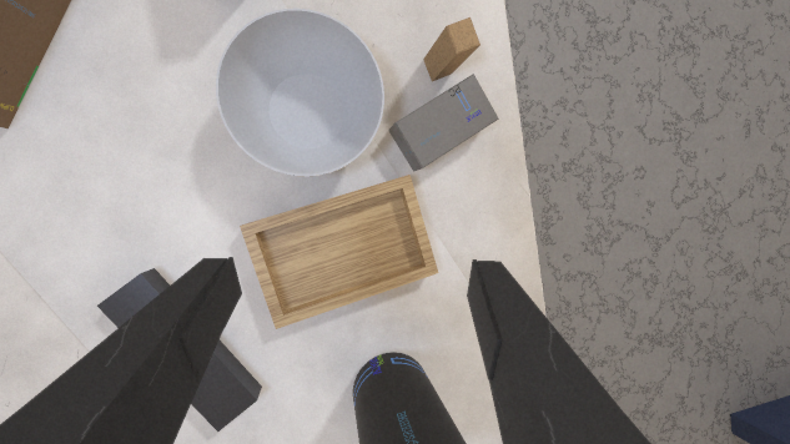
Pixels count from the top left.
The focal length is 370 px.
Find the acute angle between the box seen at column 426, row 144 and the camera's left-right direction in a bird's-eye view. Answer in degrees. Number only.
33
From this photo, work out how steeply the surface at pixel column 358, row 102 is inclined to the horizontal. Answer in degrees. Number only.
53
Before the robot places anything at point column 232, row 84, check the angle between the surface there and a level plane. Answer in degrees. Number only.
72
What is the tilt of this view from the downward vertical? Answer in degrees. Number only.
11
